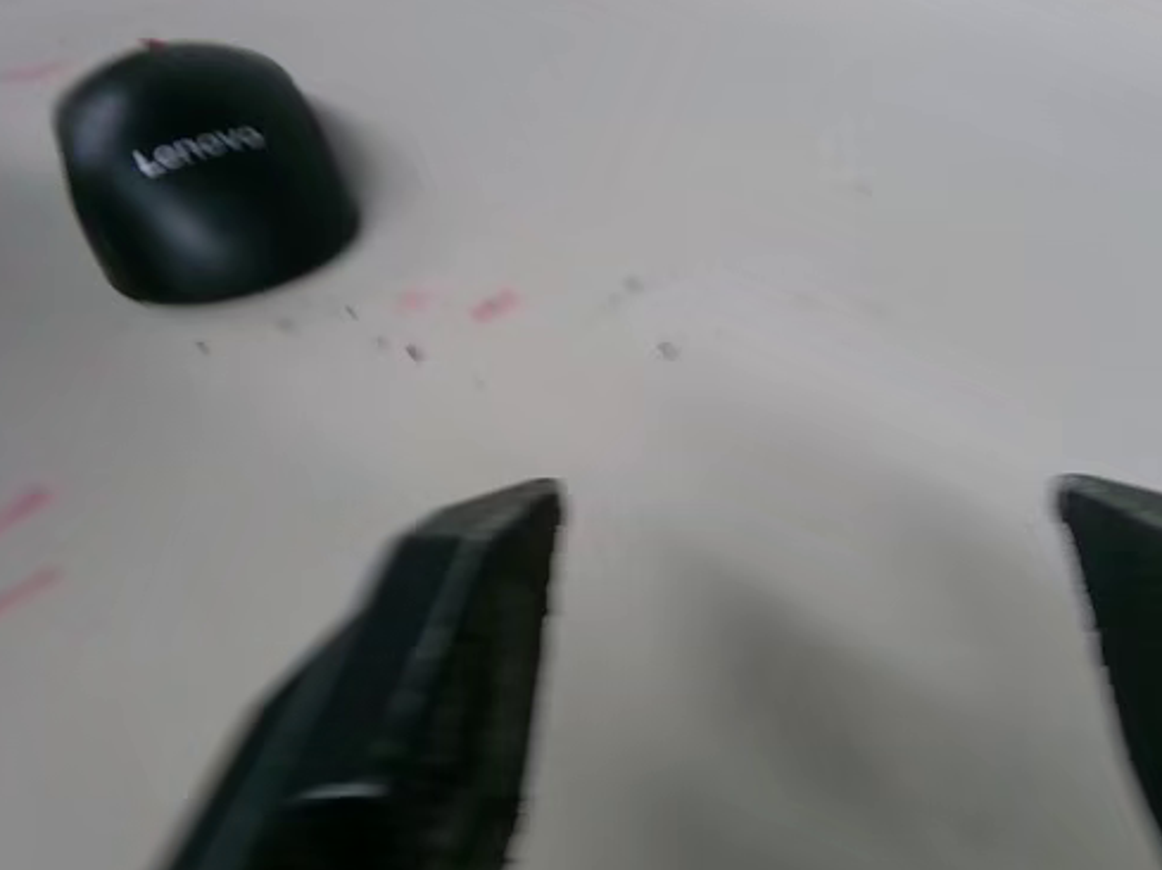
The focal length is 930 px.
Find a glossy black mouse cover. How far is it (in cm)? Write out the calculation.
Location: (210, 196)
Edge pixels: (143, 50), (252, 290)
Apparent size = sqrt((252 - 143)**2 + (290 - 50)**2) = 264 px
Real size ~ 6.3 cm
Depth = focal length * real size / apparent size = 930 * 6.3 / 264 = 22.2 cm
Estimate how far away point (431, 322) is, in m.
0.207
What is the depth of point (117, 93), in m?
0.205
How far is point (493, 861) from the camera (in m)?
0.073
